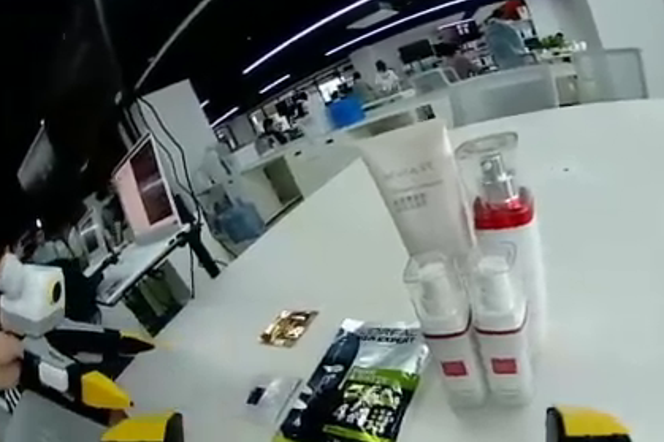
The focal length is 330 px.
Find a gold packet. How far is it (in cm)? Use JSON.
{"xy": [286, 327], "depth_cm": 42.0}
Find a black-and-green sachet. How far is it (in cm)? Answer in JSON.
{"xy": [360, 400], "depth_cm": 26.6}
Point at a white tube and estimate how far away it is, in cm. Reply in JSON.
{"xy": [419, 200], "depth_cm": 20.6}
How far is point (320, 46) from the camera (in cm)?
479.7
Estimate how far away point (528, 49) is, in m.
2.959
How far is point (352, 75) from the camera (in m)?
5.069
